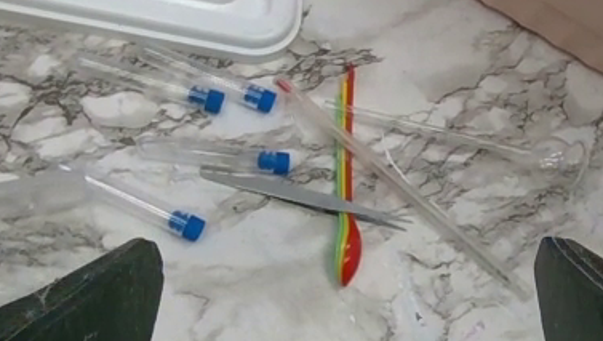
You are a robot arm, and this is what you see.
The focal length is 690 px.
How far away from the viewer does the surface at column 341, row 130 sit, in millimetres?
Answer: It's about 414 millimetres away.
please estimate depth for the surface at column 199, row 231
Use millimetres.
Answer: Depth: 377 millimetres.
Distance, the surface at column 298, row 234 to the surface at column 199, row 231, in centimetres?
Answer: I'd say 5.6 centimetres.
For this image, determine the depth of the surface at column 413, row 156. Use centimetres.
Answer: It's about 43.3 centimetres away.
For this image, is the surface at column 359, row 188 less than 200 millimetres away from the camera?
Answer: Nope.
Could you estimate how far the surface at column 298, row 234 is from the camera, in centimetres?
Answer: It's 39.5 centimetres away.
